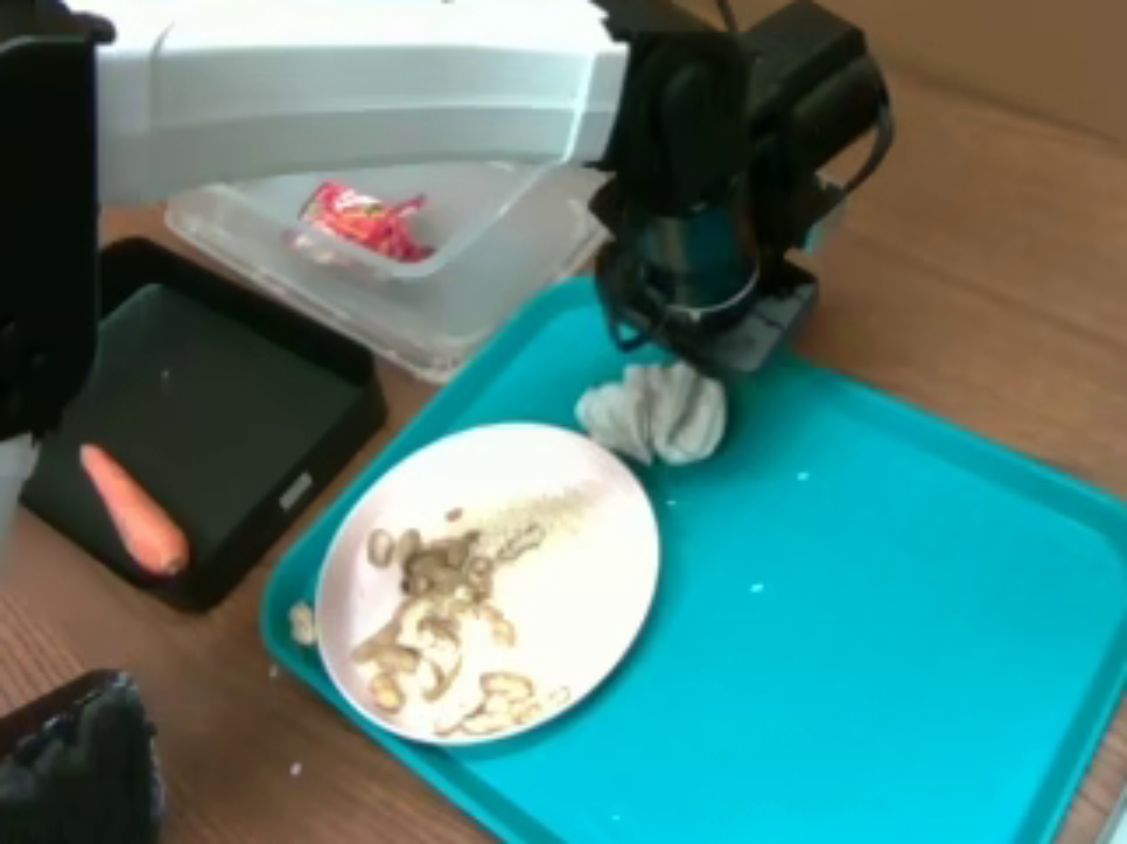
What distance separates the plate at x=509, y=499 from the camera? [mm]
645 millimeters
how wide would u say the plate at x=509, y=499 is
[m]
0.186 meters
